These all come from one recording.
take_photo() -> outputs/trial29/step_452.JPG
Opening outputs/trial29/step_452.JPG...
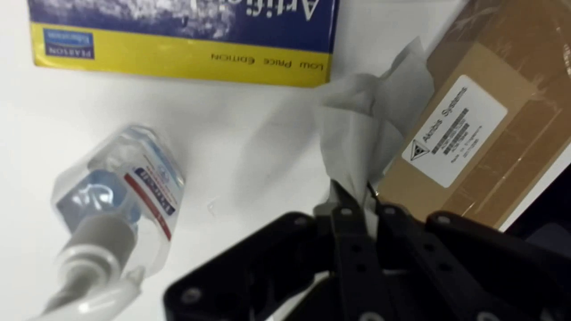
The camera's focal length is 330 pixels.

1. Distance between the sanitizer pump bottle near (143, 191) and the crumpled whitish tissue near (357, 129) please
123 millimeters
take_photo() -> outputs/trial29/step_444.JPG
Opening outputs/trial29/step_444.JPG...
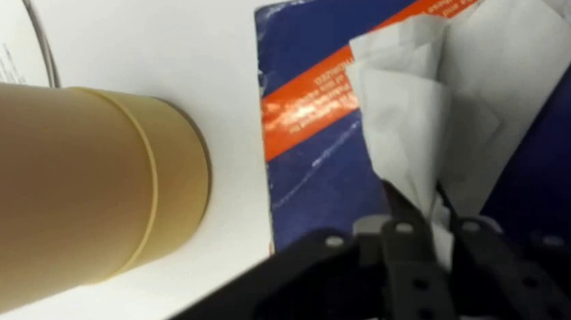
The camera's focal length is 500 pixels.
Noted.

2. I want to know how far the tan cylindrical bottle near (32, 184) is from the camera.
179 millimeters
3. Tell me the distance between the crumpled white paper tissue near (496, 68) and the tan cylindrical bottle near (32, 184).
162 millimeters
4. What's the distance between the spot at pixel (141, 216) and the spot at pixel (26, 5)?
178 millimeters
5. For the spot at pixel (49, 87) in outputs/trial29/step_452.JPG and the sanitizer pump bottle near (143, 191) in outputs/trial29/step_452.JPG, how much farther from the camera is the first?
53 millimeters
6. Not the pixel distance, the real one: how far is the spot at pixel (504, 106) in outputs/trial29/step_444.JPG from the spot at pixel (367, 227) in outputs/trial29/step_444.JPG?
61 millimeters
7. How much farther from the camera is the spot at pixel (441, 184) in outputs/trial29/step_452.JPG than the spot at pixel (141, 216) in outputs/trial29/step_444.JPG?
50 millimeters
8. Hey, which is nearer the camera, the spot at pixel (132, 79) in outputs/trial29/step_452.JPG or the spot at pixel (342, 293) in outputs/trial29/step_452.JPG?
the spot at pixel (342, 293) in outputs/trial29/step_452.JPG
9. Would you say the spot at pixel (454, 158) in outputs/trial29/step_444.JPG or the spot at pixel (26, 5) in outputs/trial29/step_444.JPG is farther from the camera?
the spot at pixel (26, 5) in outputs/trial29/step_444.JPG
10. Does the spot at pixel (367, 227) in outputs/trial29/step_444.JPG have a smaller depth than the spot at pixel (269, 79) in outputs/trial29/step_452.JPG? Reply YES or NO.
YES
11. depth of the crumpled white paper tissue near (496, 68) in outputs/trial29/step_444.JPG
161 millimeters
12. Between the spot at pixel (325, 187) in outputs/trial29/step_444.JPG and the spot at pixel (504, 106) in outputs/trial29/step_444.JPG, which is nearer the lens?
the spot at pixel (504, 106) in outputs/trial29/step_444.JPG
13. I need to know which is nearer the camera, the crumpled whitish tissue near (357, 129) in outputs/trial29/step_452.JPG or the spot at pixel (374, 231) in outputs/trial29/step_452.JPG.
the spot at pixel (374, 231) in outputs/trial29/step_452.JPG
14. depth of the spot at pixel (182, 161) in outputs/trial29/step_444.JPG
249 millimeters
